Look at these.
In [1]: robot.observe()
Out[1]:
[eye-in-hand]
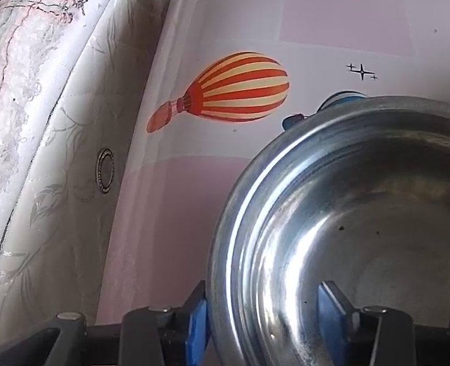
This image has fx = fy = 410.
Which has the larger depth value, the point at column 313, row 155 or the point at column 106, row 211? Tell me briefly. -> The point at column 106, row 211 is more distant.
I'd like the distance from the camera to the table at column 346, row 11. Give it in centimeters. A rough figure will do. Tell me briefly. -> It's 29 centimetres away.
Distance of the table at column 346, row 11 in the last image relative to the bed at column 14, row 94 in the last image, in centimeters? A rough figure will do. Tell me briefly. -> About 25 centimetres apart.
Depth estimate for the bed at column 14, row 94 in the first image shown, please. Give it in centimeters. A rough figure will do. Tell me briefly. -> 21 centimetres or so.
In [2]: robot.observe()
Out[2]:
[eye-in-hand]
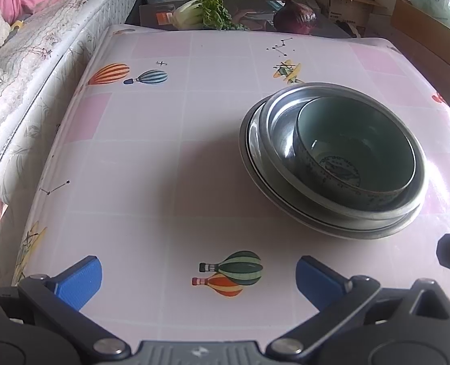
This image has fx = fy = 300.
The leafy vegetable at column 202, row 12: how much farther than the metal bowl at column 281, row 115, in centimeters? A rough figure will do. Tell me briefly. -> By about 29 centimetres.
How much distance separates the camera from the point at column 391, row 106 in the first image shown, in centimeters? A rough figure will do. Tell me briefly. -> 16 centimetres from the camera.
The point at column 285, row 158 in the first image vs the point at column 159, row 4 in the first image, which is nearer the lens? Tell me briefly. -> The point at column 285, row 158 in the first image is the nearer one.
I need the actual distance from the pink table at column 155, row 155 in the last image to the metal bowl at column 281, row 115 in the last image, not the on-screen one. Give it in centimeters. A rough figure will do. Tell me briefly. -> Roughly 14 centimetres.
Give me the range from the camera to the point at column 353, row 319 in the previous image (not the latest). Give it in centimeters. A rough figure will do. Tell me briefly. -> 10 centimetres or so.
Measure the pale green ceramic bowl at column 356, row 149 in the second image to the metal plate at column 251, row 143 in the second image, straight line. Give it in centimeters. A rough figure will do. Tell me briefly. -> Best guess: 11 centimetres.
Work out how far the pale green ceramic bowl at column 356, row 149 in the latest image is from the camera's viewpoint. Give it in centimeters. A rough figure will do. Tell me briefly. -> That's 29 centimetres.
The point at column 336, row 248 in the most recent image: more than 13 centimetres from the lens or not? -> Yes.
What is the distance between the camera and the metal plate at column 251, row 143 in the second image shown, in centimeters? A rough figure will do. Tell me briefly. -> Depth: 27 centimetres.
